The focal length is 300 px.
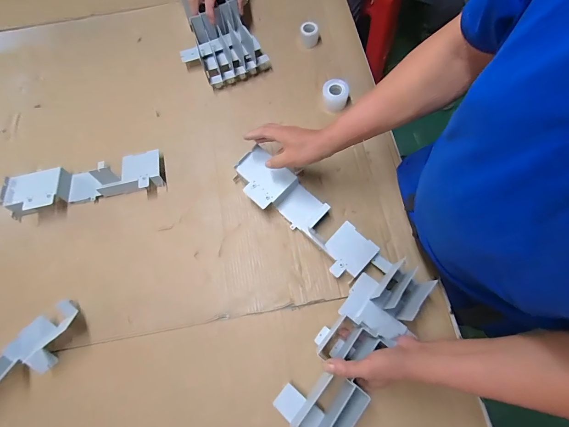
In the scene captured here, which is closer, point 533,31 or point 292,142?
point 533,31

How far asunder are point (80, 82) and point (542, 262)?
38.15 inches

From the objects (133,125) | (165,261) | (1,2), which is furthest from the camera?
(1,2)

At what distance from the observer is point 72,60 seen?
2.592ft

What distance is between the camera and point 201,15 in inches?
26.84

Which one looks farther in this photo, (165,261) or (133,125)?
(133,125)

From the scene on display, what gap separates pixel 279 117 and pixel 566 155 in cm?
57.4

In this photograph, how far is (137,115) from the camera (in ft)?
2.38

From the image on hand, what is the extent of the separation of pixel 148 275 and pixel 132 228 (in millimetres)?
108

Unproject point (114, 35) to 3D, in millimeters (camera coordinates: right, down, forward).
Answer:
(-450, -470, 800)

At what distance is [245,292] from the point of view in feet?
1.96

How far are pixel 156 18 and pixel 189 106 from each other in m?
0.30

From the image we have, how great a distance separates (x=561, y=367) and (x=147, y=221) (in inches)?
26.79

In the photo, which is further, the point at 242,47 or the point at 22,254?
the point at 242,47

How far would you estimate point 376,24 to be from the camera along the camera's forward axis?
1.26m

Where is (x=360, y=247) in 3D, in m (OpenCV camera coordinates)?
(0.141, 0.064, 0.564)

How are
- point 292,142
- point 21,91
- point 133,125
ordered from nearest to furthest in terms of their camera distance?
1. point 292,142
2. point 133,125
3. point 21,91

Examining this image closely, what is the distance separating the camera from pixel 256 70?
0.73 metres

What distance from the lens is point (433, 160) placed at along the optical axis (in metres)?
0.42

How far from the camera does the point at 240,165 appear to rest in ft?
2.03

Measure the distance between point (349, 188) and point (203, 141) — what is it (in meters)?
0.35

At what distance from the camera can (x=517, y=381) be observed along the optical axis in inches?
13.60

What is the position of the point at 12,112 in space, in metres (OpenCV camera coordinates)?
(-0.675, -0.251, 0.752)
